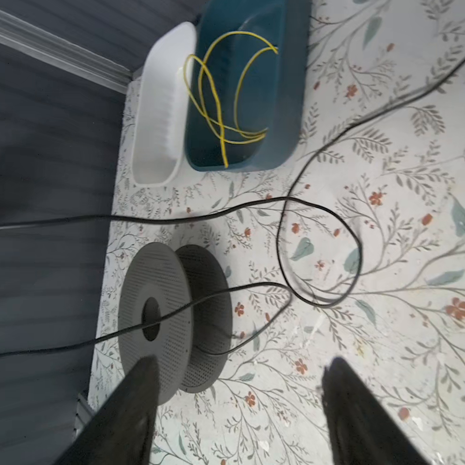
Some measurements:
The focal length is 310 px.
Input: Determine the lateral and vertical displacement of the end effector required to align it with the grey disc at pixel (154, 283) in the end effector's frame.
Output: Left by 11.9 cm, down by 21.2 cm
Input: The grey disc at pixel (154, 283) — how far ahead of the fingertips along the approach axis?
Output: 28.0 cm
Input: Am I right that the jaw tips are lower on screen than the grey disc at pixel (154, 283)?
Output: Yes
